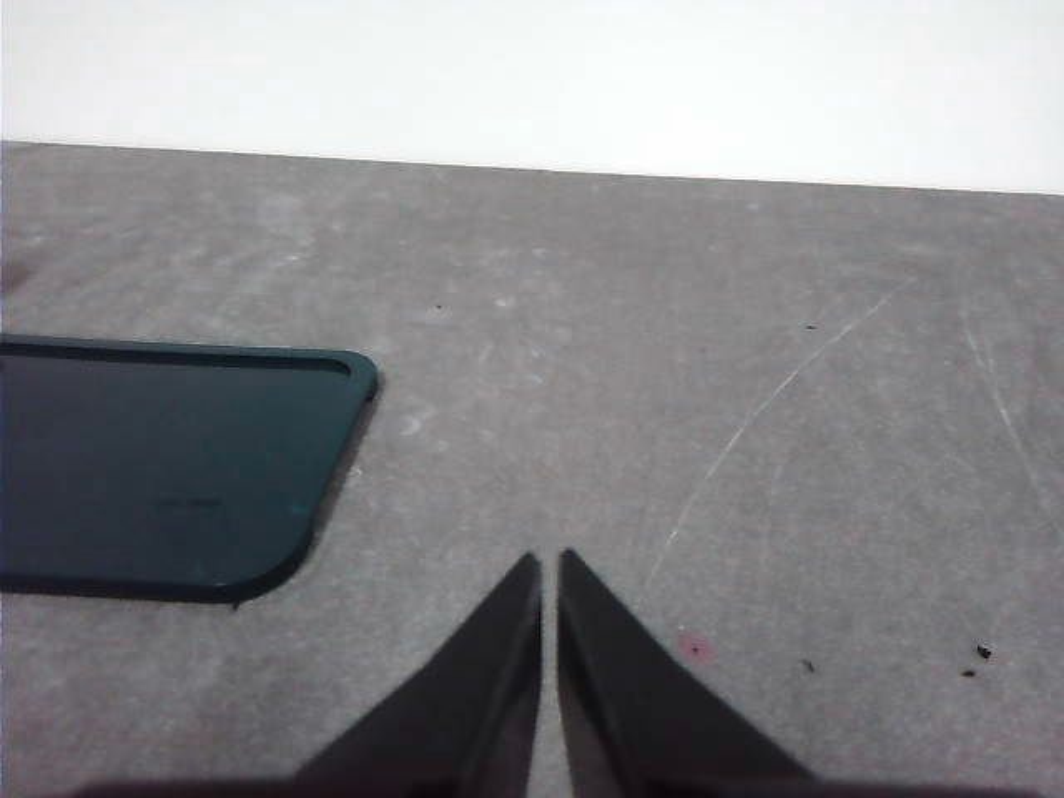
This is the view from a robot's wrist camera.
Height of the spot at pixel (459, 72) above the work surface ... 8 centimeters
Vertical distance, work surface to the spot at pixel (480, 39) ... 11 centimeters
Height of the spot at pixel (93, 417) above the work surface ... 0 centimeters
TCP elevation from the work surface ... 12 centimeters
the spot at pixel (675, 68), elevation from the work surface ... 9 centimeters
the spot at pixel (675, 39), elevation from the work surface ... 11 centimeters
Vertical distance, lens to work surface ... 21 centimeters
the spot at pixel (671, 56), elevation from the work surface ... 10 centimeters
